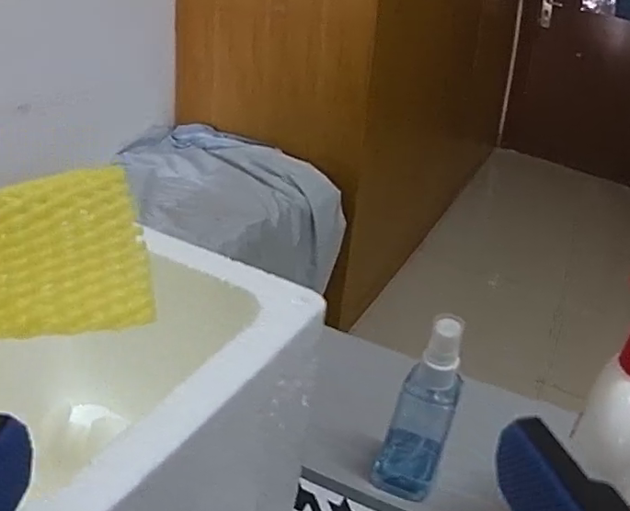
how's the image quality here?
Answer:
a bit soft, but clear enough
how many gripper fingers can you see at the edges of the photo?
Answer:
there are two gripper fingers in view.
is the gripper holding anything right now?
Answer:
no, the gripper doesn't seem to be holding anything.
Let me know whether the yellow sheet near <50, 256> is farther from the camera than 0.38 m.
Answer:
no
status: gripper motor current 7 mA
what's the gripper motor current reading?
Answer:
the gripper motor current is 7 mA.
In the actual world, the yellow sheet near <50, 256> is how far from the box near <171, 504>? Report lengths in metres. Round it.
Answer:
Somewhere around 0.1 m.
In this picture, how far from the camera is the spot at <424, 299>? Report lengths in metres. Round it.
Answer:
Depth: 1.9 m.
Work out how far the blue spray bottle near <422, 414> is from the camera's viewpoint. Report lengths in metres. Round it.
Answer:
Estimated at 0.3 m.
